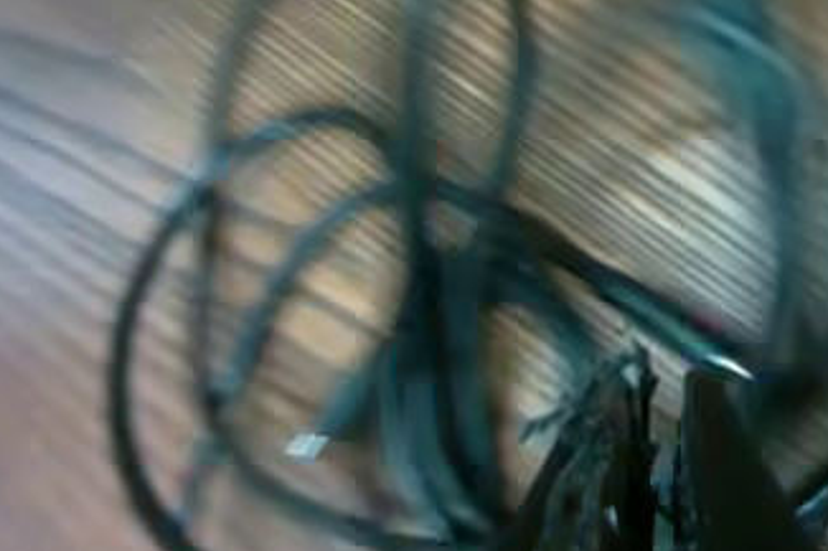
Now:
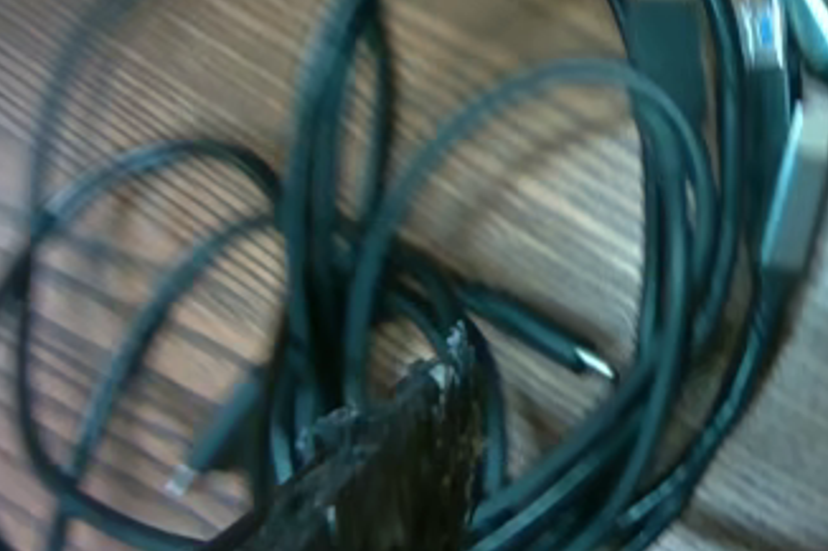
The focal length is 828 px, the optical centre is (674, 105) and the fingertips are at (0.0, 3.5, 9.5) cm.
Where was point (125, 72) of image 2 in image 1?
[271, 38]
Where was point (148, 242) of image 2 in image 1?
[282, 204]
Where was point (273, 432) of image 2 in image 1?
[382, 408]
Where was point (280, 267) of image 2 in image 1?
[392, 237]
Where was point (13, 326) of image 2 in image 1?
[167, 285]
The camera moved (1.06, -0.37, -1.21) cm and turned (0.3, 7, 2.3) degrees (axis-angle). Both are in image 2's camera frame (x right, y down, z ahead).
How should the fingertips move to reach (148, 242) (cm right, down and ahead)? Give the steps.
Match in image 1: (282, 204)
Lens distortion: small
With the camera's turn undone = (282, 204) rotated by (-0.3, -7, -2.3) degrees = (154, 234)
Disparity in y = 234 - 242 = -8 px, too small to triangulate
Estimated depth ≈ 20.1 cm
Right of the camera ≈ -12.9 cm
Down from the camera ≈ 3.4 cm
Offset = (right, down, depth) - fingertips = (-12.9, 3.4, 20.1) - (0.0, 3.5, 9.5) = (-12.9, -0.1, 10.6) cm
Is that point where the fingertips would close? no
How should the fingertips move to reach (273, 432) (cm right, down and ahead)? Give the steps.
Match in image 1: (382, 408)
Lens distortion: too large to triangulate
Estimated depth ≈ 17.0 cm
Right of the camera = (x - centre x) · depth / focal length = (273 - 674) · 17.0 / 828 = -8.2 cm
Down from the camera = (y - centre y) · depth / focal length = (432 - 105) · 17.0 / 828 = 6.7 cm
Offset = (right, down, depth) - fingertips = (-8.2, 6.7, 17.0) - (0.0, 3.5, 9.5) = (-8.2, 3.2, 7.5) cm
Is that point where the fingertips would close? no
